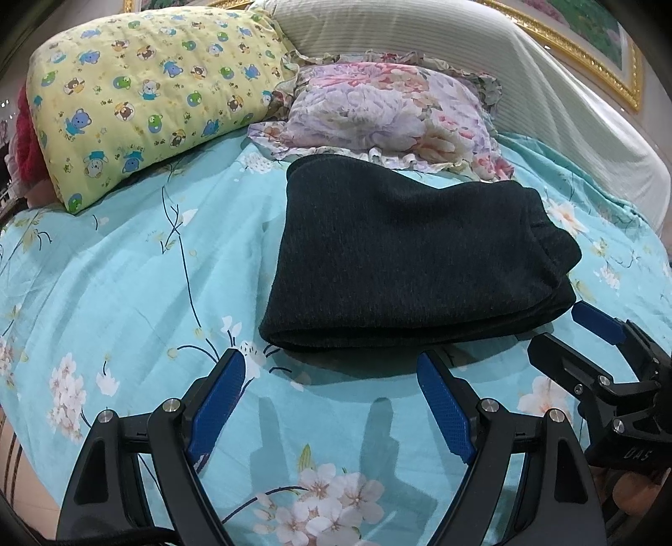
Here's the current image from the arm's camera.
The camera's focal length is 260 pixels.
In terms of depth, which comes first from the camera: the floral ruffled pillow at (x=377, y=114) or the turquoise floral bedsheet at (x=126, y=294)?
turquoise floral bedsheet
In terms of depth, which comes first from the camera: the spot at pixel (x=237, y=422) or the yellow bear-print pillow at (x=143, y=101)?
spot at pixel (x=237, y=422)
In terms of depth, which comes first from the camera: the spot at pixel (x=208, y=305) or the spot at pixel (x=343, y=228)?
spot at pixel (x=343, y=228)
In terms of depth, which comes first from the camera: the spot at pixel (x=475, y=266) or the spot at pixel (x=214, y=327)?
spot at pixel (x=475, y=266)
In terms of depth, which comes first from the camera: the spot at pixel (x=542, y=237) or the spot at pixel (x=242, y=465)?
spot at pixel (x=242, y=465)
